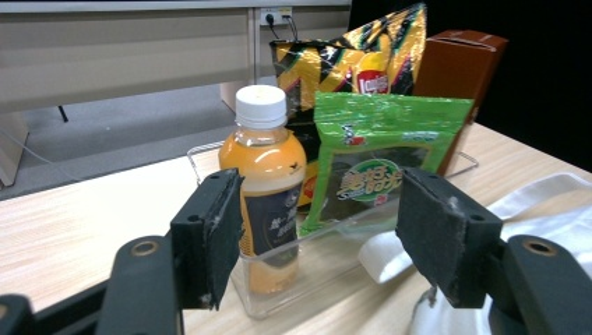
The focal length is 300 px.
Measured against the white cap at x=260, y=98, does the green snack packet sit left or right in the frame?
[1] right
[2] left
1

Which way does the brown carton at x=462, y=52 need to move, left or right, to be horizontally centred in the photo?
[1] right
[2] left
2

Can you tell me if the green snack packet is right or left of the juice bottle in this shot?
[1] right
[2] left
1

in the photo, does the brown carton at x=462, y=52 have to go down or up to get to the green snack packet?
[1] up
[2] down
2

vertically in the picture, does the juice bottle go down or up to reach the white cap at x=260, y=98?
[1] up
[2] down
1

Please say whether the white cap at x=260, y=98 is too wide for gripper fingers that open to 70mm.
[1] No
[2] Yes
1

